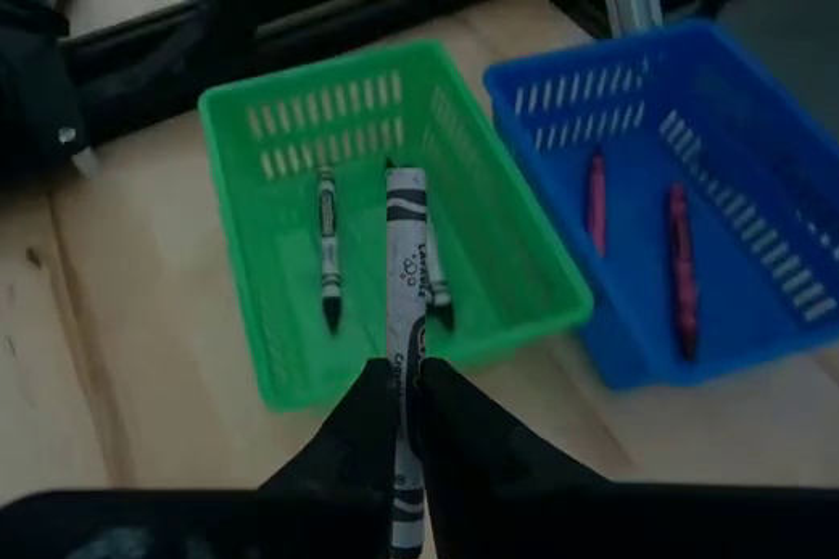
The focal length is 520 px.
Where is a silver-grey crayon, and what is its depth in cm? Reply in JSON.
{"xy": [405, 178], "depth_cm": 10.9}
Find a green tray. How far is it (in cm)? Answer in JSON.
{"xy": [348, 111], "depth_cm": 24.9}
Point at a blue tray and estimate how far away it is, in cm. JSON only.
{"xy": [659, 95], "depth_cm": 25.2}
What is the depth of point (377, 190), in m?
0.264
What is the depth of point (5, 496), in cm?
20.5
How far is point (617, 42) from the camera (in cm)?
22.8
